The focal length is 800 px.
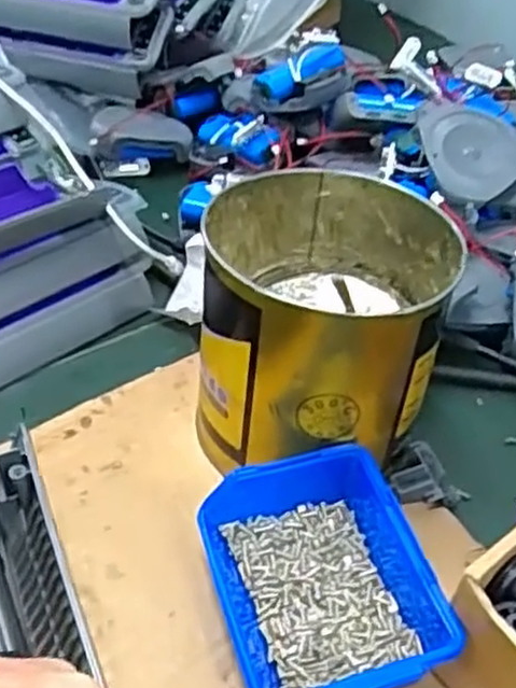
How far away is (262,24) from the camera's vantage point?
70.2cm

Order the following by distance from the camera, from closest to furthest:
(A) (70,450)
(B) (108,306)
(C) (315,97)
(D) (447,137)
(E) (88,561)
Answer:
1. (E) (88,561)
2. (A) (70,450)
3. (B) (108,306)
4. (D) (447,137)
5. (C) (315,97)

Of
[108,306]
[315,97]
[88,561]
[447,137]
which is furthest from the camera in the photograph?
[315,97]

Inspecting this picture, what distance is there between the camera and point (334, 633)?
34.0 cm

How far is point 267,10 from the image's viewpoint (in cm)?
70.4

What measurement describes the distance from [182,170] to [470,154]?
0.215 metres

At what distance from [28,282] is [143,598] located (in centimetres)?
20.0

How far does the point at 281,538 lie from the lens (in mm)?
370

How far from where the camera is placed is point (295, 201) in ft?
1.389

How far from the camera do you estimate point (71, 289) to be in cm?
48.0

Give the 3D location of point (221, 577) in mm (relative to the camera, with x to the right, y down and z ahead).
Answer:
(-17, 106, 360)

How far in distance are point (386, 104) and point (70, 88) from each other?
26.2cm

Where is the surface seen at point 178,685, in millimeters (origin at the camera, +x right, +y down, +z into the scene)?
(-33, 143, 332)

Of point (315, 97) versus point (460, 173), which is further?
point (315, 97)

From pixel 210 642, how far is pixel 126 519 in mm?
76

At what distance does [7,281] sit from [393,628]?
28.0 cm

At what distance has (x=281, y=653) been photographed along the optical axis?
335 mm

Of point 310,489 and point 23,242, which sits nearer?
point 310,489

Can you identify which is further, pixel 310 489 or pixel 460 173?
pixel 460 173

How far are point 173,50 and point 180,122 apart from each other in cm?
5.9

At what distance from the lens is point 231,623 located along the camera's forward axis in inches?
13.70

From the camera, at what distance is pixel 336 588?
14.00 inches

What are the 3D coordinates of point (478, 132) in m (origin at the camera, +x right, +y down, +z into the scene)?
(0.152, -0.145, 0.553)
